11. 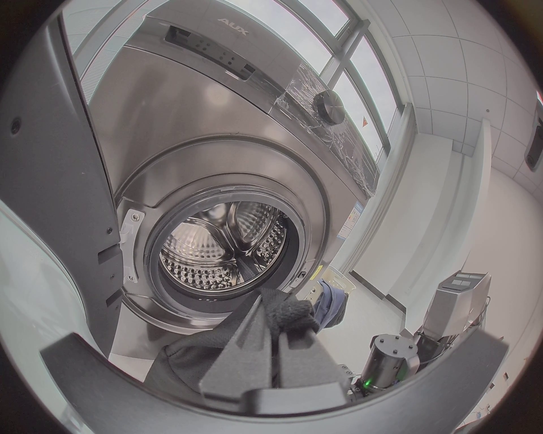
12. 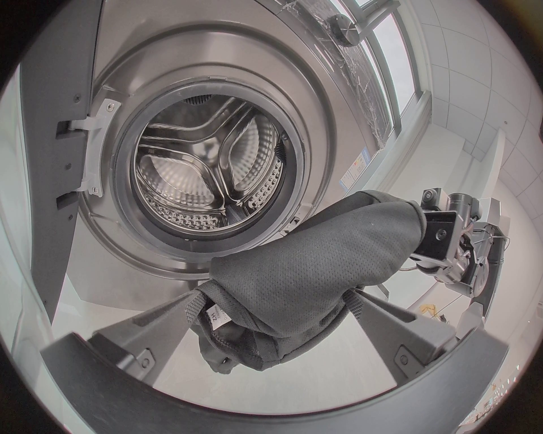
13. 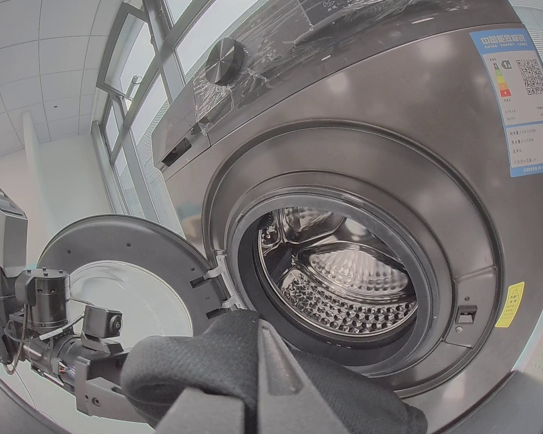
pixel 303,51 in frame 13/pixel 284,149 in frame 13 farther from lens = Pixel 284,149 in frame 13.
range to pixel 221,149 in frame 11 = 6.6 inches.
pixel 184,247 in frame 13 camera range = 13.1 inches.
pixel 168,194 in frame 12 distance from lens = 17.0 inches.
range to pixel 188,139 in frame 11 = 5.6 inches.
